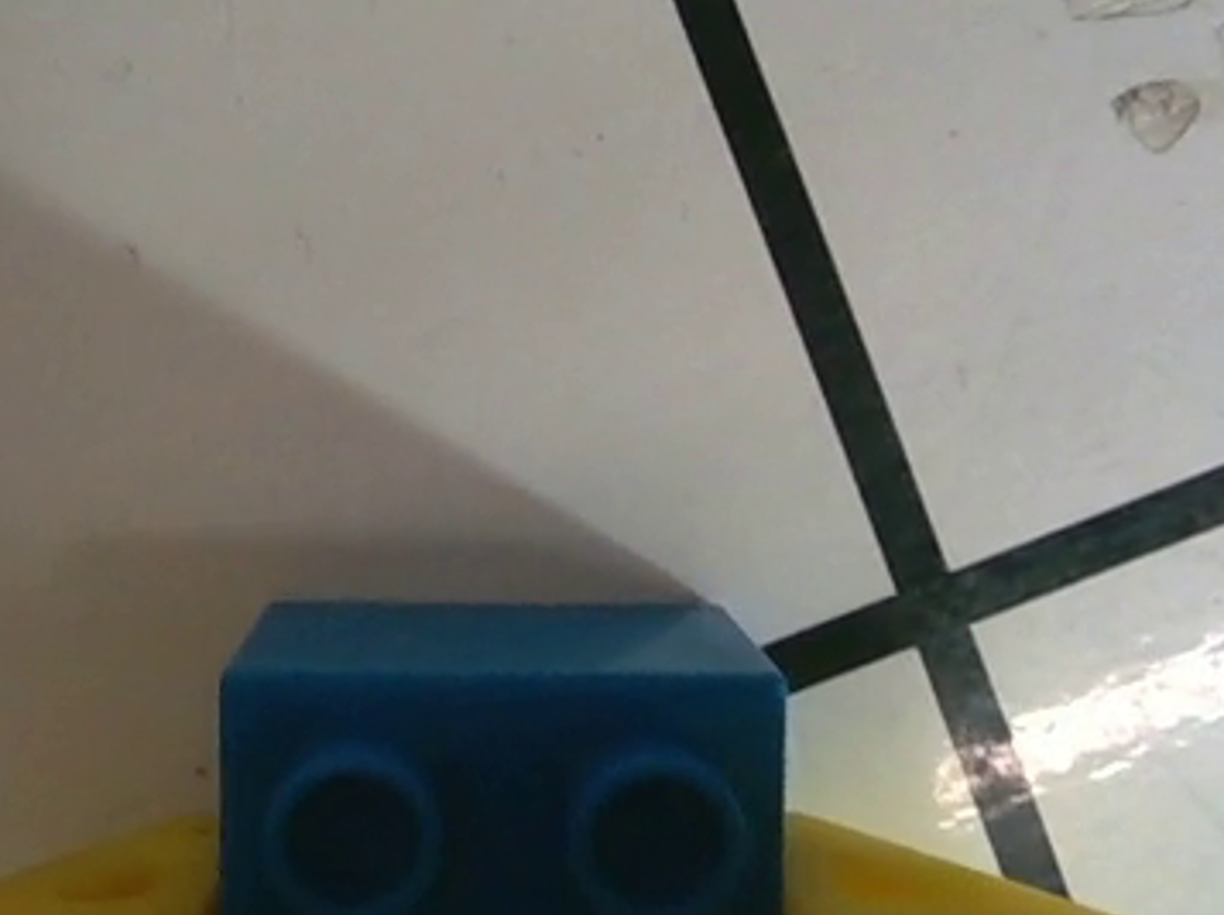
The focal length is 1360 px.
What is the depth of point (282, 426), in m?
0.093
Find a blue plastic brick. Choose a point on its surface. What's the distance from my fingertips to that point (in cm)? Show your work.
Where the fingertips would meet: pixel (490, 878), depth ≈ 9.4 cm
Blue plastic brick: pixel (502, 813), depth ≈ 7.4 cm
Ahead = object depth - fingertip depth = 7.4 - 9.4 = -2.0 cm
Right of the fingertips ≈ 0.0 cm
Down from the fingertips ≈ -1.1 cm
Distance = √(ahead² + right² + down²) = √((-2.0)² + 0.0² + (-1.1)²) = 2.3 cm
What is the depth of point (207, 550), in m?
0.093
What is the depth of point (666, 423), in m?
0.093
